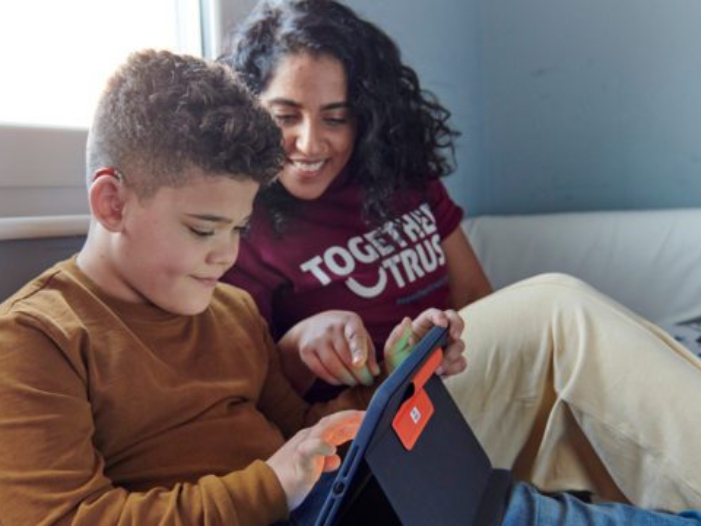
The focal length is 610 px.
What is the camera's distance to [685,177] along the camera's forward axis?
1.57m

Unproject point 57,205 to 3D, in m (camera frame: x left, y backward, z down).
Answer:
(0.38, -0.78, -0.08)

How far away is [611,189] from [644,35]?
39 cm

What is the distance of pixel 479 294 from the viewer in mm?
1126

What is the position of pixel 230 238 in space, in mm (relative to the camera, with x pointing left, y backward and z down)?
(119, -591, -24)

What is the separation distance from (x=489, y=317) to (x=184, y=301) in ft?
1.24

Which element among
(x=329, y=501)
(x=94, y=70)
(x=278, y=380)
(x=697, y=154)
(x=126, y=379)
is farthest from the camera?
(x=697, y=154)

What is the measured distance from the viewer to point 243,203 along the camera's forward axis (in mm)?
585

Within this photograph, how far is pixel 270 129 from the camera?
605 millimetres

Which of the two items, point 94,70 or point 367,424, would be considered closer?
point 367,424

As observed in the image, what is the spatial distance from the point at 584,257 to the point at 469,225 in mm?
305

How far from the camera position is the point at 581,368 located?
68 cm

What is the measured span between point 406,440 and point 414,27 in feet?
4.14

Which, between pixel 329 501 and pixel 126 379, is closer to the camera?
pixel 329 501

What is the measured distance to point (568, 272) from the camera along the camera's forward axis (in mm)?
1470

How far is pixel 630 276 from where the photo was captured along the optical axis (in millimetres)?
1400

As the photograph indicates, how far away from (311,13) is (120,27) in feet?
0.98

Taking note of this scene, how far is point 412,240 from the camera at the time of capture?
3.22 feet

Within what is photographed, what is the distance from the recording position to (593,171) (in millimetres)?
1688

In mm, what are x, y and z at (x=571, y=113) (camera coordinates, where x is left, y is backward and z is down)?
(-602, -1692, -409)

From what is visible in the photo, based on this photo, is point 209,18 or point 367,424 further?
point 209,18

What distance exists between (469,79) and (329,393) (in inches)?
47.1

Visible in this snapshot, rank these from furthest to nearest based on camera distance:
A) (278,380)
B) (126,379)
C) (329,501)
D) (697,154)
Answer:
(697,154), (278,380), (126,379), (329,501)
